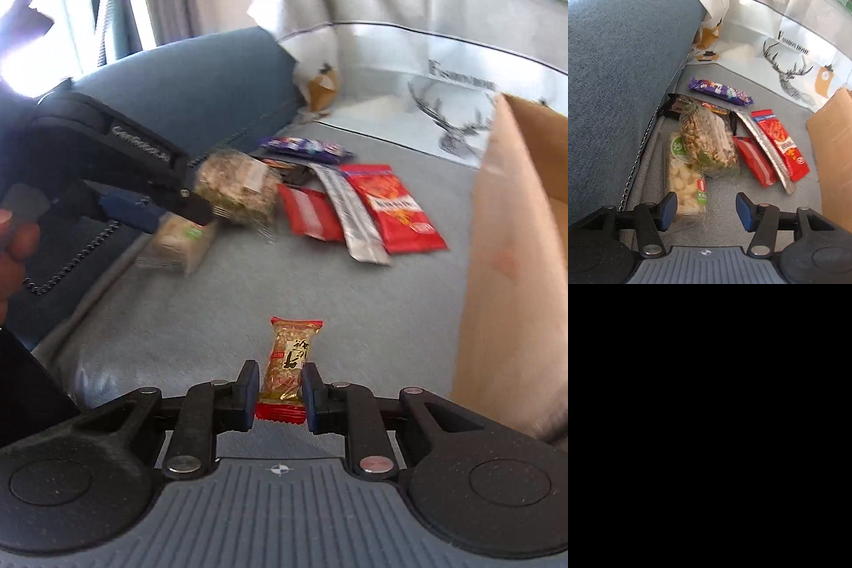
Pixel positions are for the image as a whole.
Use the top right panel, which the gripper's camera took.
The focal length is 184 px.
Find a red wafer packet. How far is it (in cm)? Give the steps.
Location: (754, 161)
Edges: (739, 136), (772, 184)
Size in the image = √((772 - 739)² + (184 - 136)²) = 58 px
Real size ≈ 8.1 cm
Distance = focal length · real size / size in the image = 184 · 8.1 / 58 = 25.7 cm
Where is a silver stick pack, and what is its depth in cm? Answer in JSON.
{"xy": [765, 150], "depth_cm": 26.7}
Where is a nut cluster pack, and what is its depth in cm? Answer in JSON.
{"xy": [708, 142], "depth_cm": 19.7}
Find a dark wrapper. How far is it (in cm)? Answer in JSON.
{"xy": [677, 105], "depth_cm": 26.3}
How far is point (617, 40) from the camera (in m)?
0.100
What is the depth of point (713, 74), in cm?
35.1
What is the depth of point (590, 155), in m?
0.081
